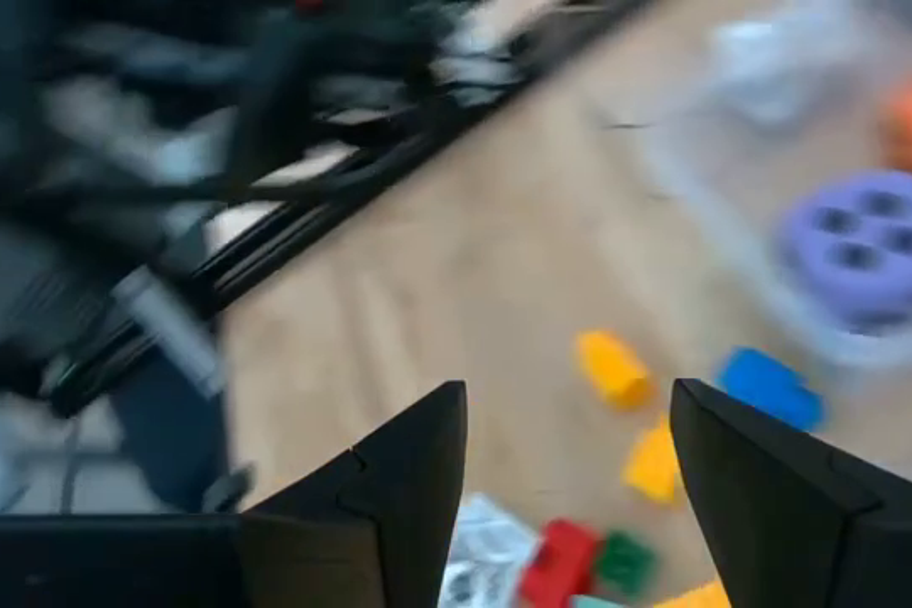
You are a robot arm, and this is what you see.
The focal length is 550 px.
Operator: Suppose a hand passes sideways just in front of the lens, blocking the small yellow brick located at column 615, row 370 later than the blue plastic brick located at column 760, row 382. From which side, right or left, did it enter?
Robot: right
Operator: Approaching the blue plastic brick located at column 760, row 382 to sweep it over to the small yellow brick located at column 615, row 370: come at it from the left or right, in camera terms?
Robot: right
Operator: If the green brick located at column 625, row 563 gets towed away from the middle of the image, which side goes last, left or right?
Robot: left
